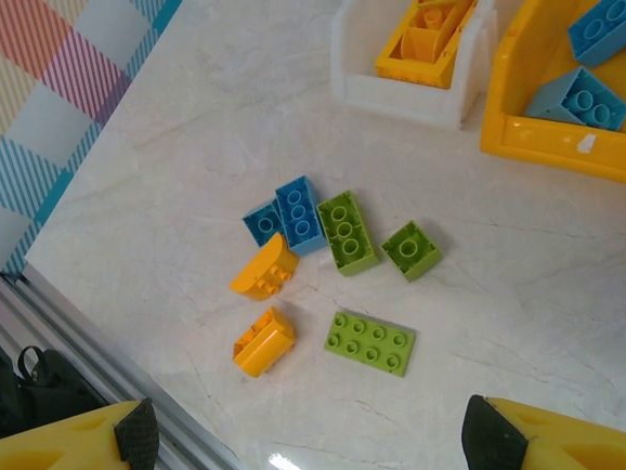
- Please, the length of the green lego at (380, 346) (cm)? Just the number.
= 6.3
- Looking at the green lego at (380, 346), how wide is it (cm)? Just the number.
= 3.1
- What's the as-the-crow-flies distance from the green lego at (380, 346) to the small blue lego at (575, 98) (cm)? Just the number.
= 21.2
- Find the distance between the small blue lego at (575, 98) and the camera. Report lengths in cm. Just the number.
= 27.8
